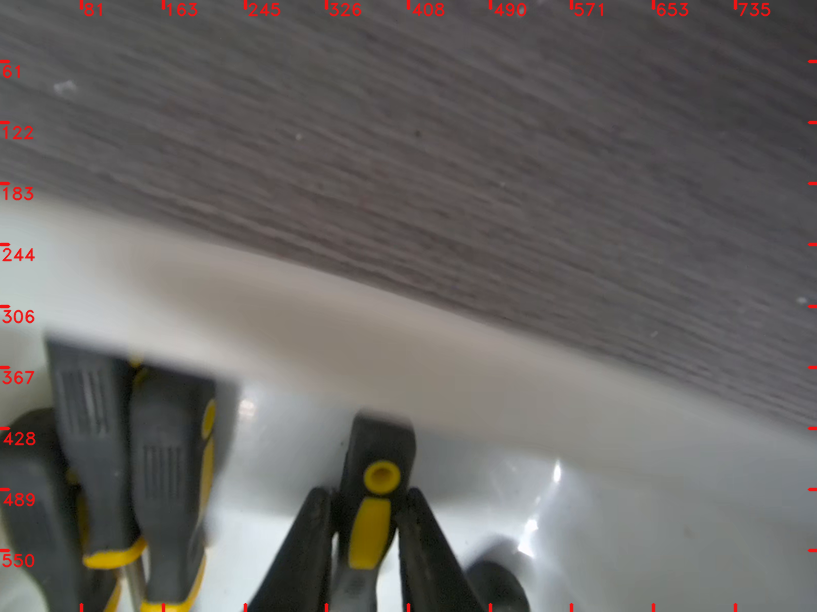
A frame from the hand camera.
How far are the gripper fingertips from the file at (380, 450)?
~2.5 centimetres.
